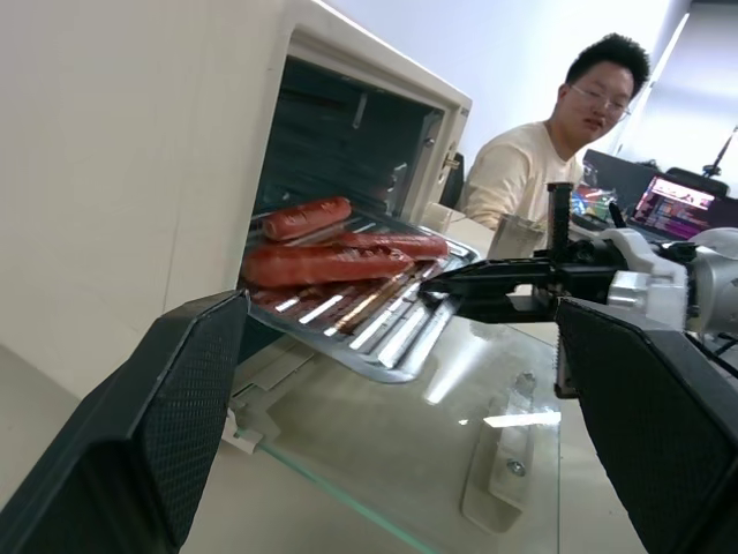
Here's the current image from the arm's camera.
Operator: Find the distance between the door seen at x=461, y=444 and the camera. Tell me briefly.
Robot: It's 274 millimetres away.
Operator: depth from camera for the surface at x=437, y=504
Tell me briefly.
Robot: That's 231 millimetres.
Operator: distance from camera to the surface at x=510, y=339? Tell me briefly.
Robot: Close to 432 millimetres.
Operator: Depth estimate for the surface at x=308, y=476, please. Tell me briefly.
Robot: Estimated at 222 millimetres.
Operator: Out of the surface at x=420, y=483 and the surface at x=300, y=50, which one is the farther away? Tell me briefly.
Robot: the surface at x=420, y=483
